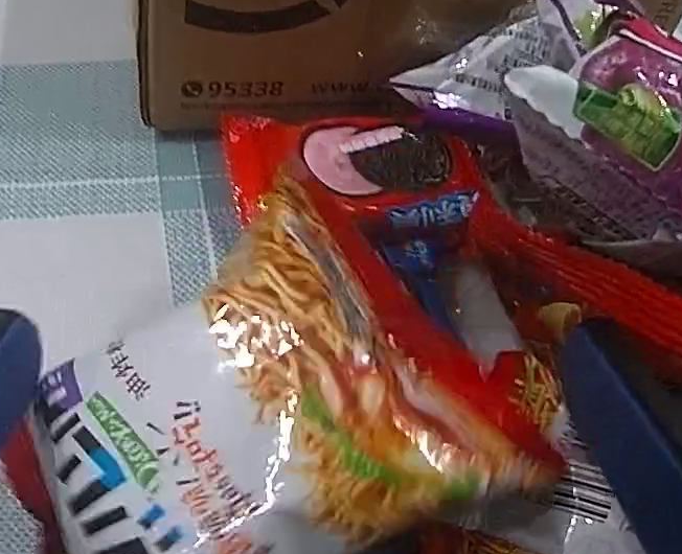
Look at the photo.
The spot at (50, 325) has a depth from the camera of 21.4 cm.
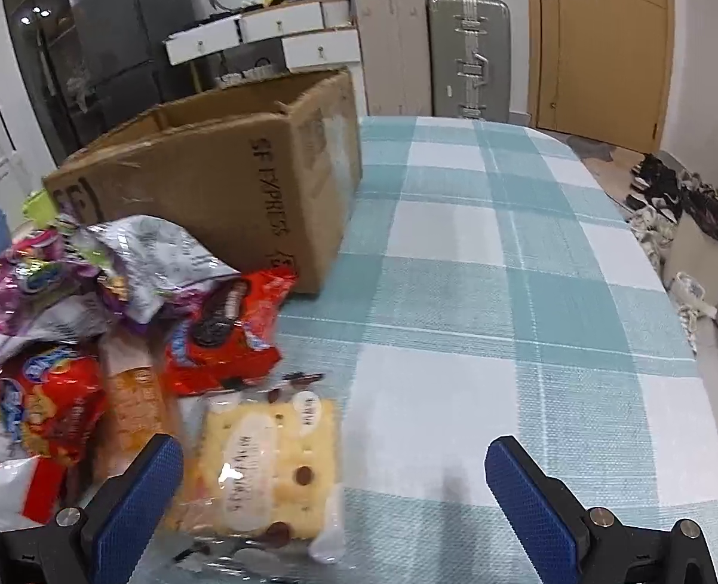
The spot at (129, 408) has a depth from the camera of 13.7 cm.
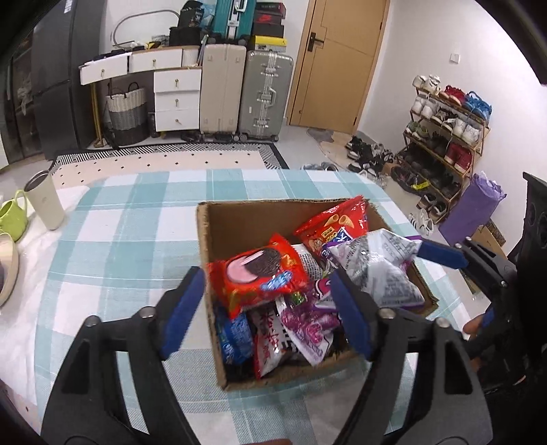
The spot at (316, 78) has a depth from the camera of 254.5 cm.
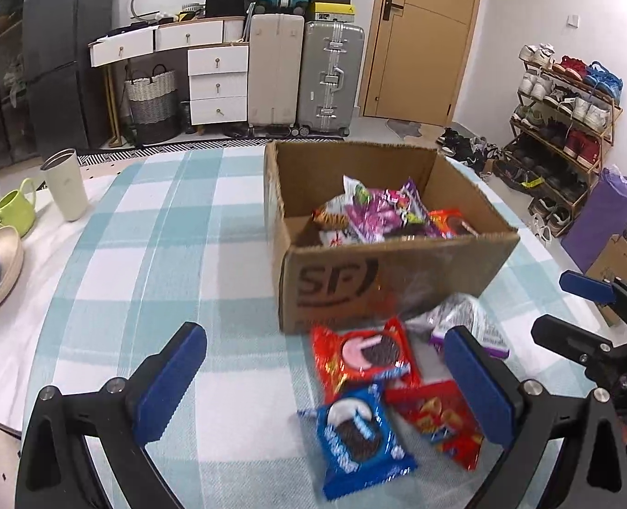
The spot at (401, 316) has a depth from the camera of 31.4 cm.
